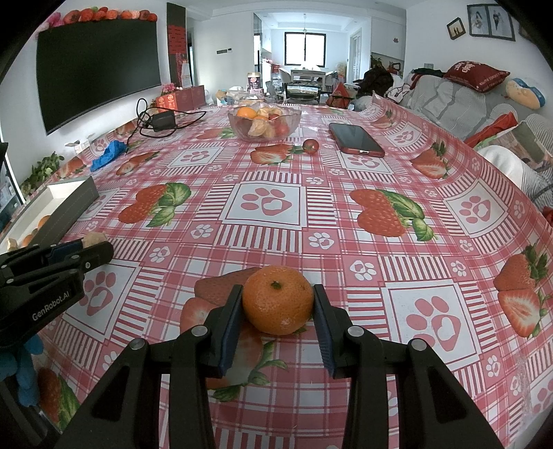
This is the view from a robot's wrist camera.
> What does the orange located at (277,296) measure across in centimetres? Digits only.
3.5
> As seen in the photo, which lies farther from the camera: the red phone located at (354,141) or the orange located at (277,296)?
red phone
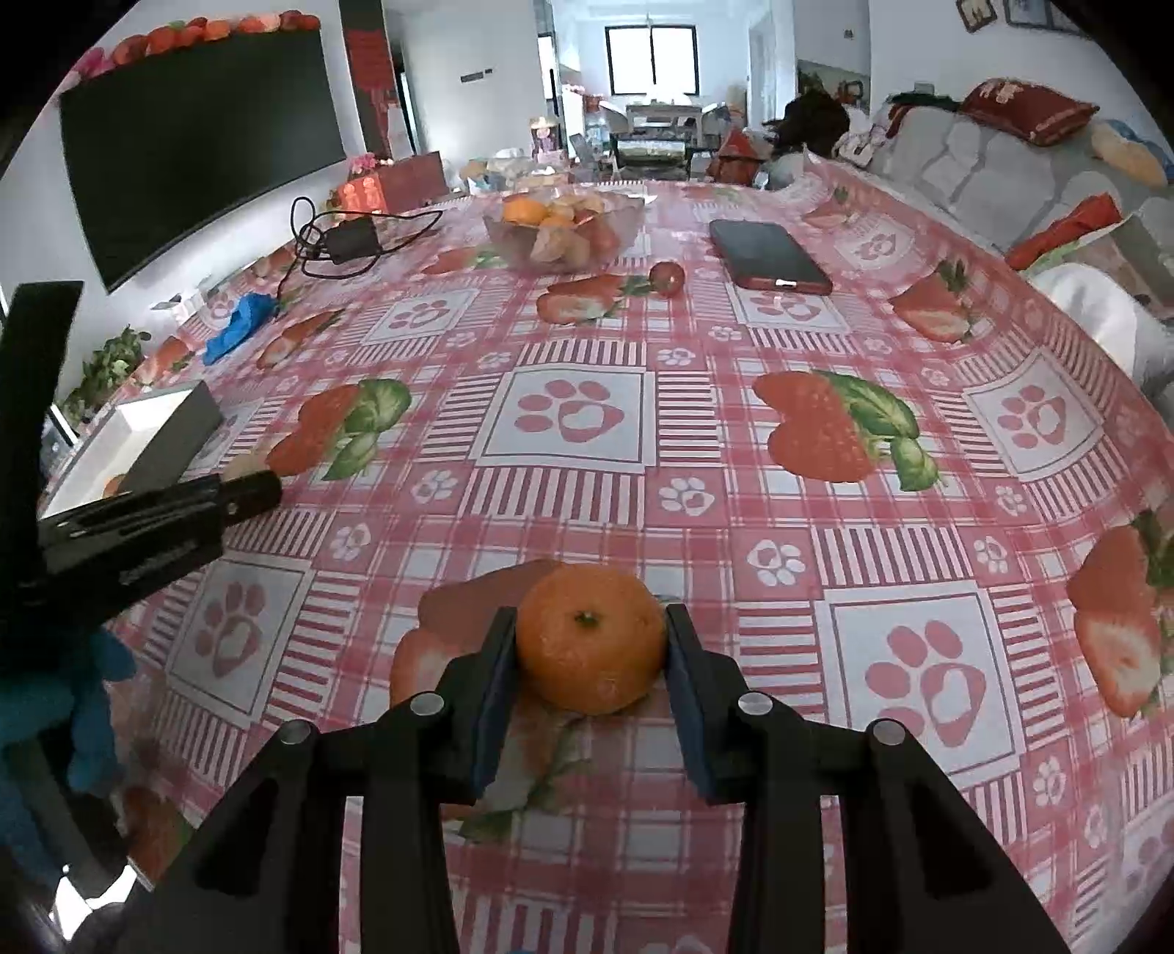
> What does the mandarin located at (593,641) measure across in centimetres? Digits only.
3.5
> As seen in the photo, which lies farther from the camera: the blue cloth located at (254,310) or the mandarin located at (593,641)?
blue cloth
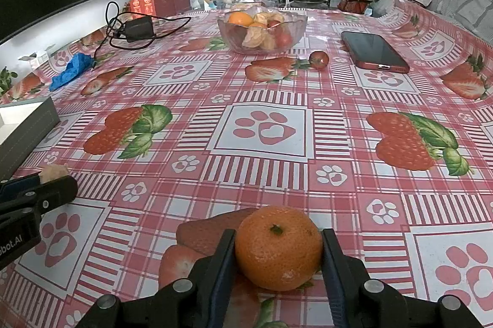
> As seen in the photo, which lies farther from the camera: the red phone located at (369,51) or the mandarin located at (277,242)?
red phone
